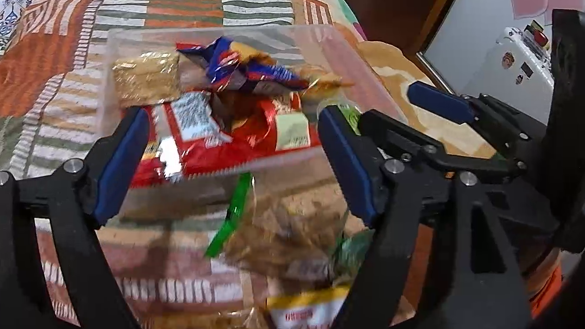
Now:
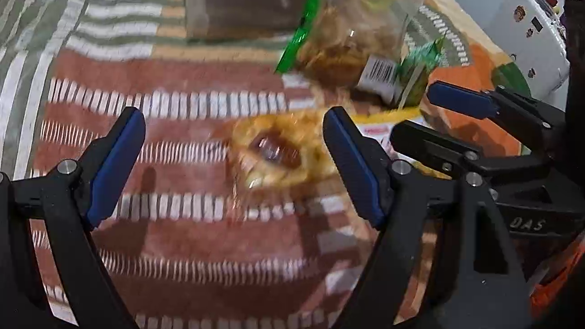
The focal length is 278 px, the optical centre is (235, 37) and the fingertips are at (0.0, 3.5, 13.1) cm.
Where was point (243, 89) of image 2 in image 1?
[170, 277]
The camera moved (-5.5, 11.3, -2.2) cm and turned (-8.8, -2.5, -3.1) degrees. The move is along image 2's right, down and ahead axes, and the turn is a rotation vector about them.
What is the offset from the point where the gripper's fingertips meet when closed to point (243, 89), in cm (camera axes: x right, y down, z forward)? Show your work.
In image 1: (170, 277)
Lens distortion: too large to triangulate
Estimated depth: about 19.3 cm
Right of the camera = (x - centre x) * depth / focal length = (243 - 235) * 19.3 / 278 = 0.6 cm
Down from the camera = (y - centre y) * depth / focal length = (89 - 37) * 19.3 / 278 = 3.6 cm
Offset = (right, down, depth) - fingertips = (0.6, 3.6, 19.3) - (0.0, 3.5, 13.1) = (0.6, 0.1, 6.2) cm
Between the fingers? no
